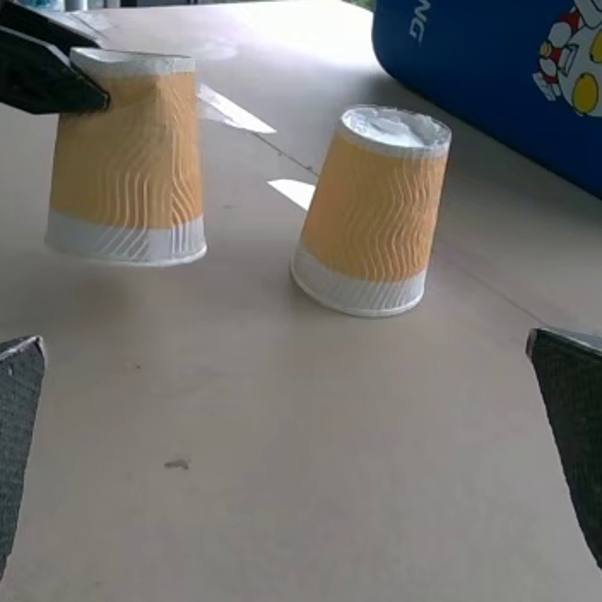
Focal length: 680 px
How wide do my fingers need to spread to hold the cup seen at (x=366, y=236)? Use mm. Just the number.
59
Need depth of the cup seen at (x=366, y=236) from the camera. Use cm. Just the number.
31.7
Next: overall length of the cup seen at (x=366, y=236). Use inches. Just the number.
3.9
